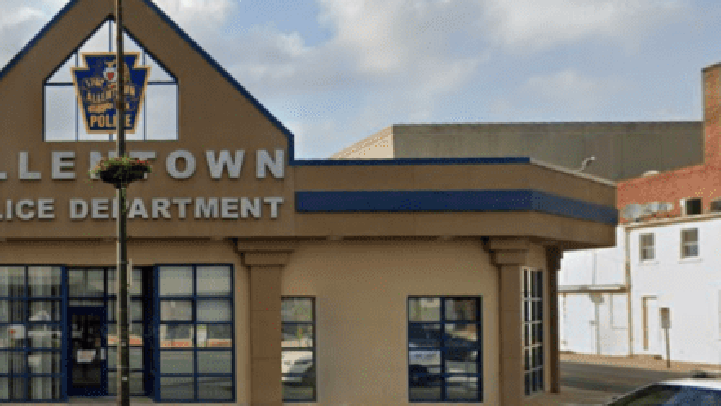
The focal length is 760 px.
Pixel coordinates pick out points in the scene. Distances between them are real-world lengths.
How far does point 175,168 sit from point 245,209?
183cm

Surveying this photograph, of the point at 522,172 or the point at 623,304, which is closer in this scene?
the point at 522,172

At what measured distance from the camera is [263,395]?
16.9 m

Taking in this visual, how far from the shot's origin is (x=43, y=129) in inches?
639

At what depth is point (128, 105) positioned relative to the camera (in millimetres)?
16763

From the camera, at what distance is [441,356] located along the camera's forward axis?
18726 mm

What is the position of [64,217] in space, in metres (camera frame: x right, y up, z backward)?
(-6.59, -0.28, -16.10)

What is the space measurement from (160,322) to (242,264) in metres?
2.31

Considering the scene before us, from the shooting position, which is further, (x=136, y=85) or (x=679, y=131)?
(x=679, y=131)

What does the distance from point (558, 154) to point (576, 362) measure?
21.7m

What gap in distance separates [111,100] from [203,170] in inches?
105

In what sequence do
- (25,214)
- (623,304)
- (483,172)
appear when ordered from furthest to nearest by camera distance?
(623,304) → (483,172) → (25,214)

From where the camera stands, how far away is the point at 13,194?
15.9m

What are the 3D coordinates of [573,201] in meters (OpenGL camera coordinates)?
(4.95, -0.05, -20.74)

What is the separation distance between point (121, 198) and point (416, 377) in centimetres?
921

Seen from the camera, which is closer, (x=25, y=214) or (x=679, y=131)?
(x=25, y=214)

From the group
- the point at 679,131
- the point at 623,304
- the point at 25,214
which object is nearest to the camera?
the point at 25,214

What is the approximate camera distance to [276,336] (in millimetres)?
17173

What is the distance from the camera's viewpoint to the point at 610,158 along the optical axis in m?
55.4

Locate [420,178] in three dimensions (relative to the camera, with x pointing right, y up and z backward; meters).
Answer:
(1.19, 0.51, -18.31)

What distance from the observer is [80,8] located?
16.8 meters

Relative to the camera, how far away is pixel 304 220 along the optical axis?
1750 cm

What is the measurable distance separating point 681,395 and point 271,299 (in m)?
8.34
